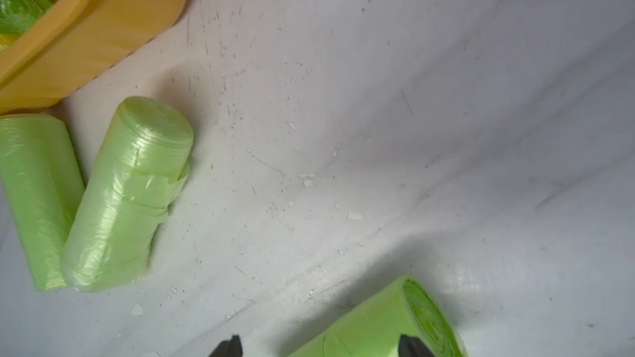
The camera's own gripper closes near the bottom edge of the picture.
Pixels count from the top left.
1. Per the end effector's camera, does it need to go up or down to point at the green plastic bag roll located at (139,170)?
up
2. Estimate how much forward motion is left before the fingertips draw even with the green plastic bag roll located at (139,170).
about 9.8cm
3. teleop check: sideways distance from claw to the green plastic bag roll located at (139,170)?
11.3cm to the left
